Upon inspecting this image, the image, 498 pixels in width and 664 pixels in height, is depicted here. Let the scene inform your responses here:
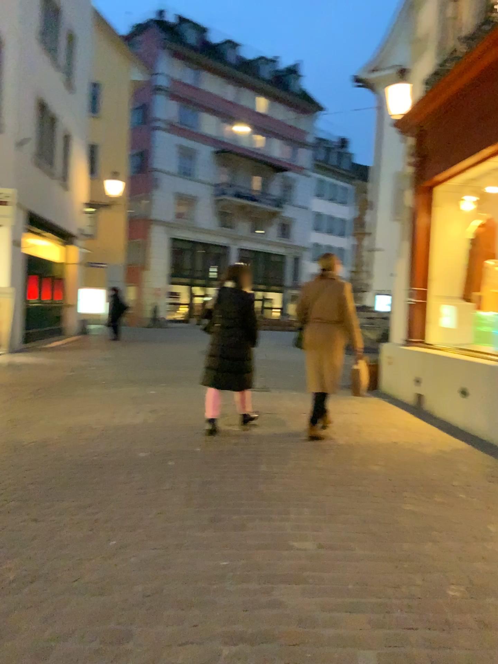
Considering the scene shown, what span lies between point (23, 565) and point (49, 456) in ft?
5.82

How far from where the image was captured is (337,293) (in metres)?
4.93

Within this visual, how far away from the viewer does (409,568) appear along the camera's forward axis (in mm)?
2502

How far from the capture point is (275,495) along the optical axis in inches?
136

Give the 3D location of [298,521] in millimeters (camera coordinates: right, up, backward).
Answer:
(277, -1084, -3039)

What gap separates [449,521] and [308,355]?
2.16m

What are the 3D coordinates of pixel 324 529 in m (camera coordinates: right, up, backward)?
(0.41, -1.09, -2.93)

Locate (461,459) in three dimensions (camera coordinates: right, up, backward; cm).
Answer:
(164, -103, -423)

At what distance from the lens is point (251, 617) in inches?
83.4

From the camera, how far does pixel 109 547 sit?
2715 millimetres

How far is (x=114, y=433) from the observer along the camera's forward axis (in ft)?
16.3

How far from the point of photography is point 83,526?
296cm

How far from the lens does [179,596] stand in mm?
2271

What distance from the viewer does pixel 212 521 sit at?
304 cm

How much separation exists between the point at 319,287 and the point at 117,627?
345 centimetres

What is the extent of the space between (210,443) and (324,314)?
4.96 ft

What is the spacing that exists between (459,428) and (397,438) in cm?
58
